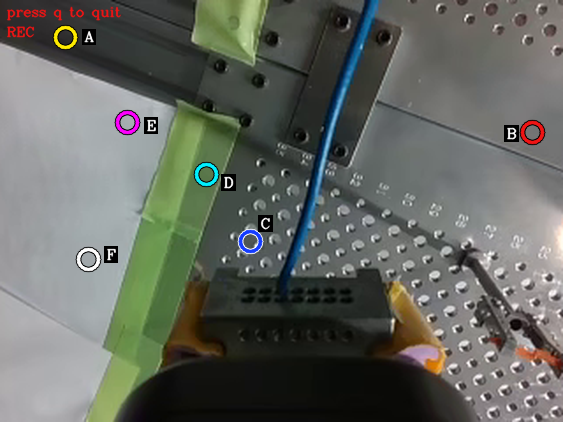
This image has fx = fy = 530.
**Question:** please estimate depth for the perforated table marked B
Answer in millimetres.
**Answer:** 359 millimetres

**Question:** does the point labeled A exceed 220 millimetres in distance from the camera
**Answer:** yes

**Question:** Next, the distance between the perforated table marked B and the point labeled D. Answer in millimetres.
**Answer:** 232 millimetres

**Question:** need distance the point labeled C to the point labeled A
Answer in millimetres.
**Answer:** 212 millimetres

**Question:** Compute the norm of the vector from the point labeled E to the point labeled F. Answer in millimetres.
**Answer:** 117 millimetres

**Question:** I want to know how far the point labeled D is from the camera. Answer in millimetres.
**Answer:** 405 millimetres

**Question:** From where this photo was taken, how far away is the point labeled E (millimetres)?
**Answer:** 412 millimetres

